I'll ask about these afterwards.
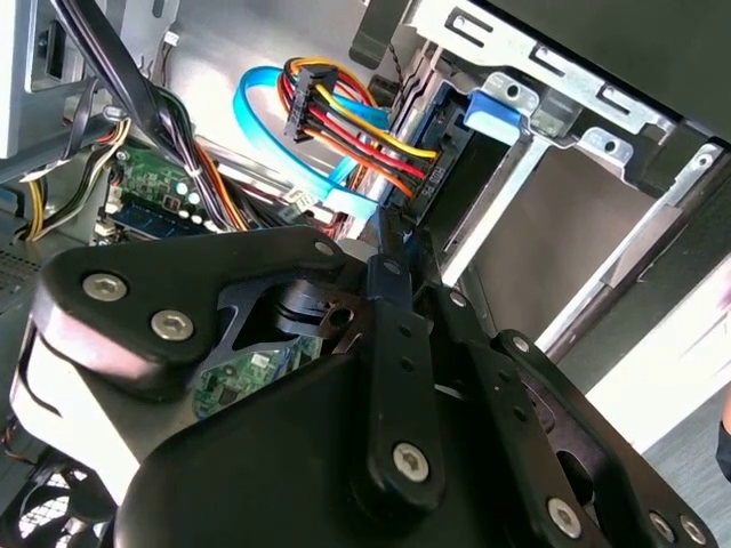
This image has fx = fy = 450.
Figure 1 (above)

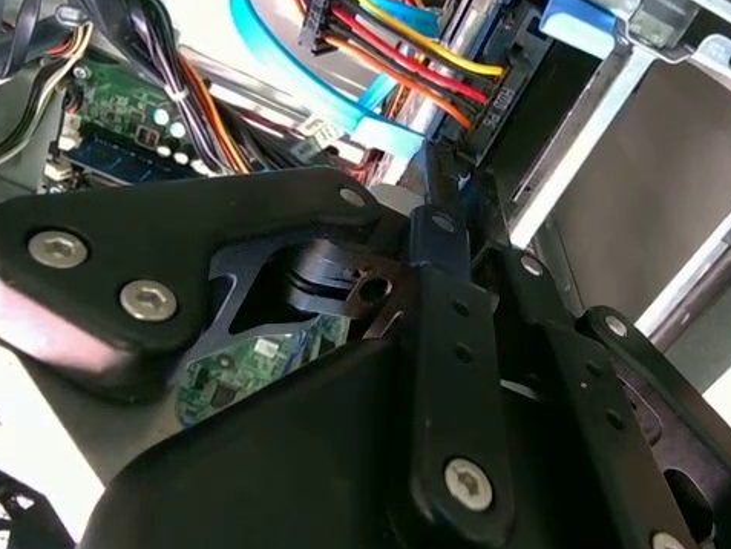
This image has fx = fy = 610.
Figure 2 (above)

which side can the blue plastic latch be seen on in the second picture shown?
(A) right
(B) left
(A) right

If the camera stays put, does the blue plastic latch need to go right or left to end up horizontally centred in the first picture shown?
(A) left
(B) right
(A) left

